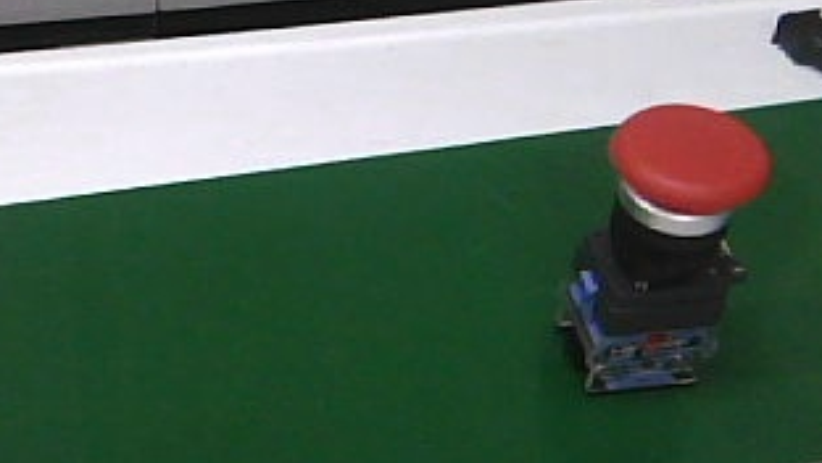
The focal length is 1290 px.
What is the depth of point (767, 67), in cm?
58.4
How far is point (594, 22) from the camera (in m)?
0.605
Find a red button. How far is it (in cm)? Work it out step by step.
Location: (696, 161)
Endpoints: (612, 160), (770, 160)
Span in the image = 770 − 612 = 158 px
Actual span ≈ 3.7 cm
Depth = focal length × actual span ÷ span in the image = 1290 × 3.7 ÷ 158 = 30.2 cm
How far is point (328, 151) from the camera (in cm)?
53.9
